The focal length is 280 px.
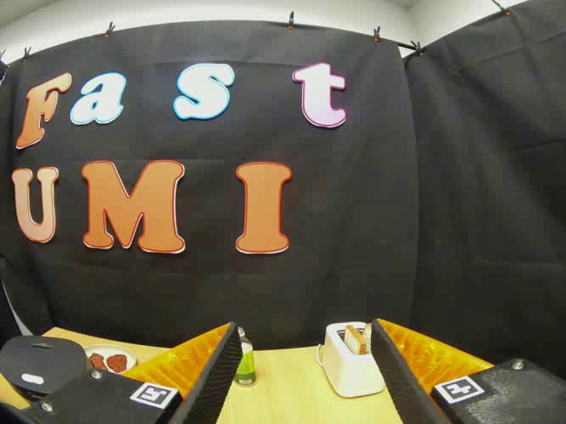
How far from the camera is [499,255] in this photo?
59.5 centimetres

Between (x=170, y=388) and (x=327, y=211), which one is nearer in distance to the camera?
(x=170, y=388)

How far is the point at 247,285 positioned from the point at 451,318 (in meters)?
0.705

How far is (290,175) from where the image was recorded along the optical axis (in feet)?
2.781

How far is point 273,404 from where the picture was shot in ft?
1.627

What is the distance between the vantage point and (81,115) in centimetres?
71.6

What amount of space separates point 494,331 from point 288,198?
0.823 m

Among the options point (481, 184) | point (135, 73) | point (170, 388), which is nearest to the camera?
point (170, 388)

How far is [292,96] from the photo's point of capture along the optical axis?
841 millimetres

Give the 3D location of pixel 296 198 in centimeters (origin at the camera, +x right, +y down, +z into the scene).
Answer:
(4.3, -5.0, 85.4)

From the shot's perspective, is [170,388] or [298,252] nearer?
[170,388]

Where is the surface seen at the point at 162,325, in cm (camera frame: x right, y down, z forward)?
(-41.8, 44.0, 79.1)

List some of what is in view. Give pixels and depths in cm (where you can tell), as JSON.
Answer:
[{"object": "green bottle", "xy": [246, 368], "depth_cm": 57.0}, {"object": "plate", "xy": [112, 359], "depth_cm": 59.2}, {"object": "closed rice cooker", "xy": [41, 365]}, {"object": "white toaster", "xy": [347, 359], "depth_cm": 48.3}]

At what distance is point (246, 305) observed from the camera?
0.837 meters

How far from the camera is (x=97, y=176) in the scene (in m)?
0.733

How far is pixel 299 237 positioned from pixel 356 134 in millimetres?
448

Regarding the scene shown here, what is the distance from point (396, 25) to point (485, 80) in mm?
950

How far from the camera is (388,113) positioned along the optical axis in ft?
2.946
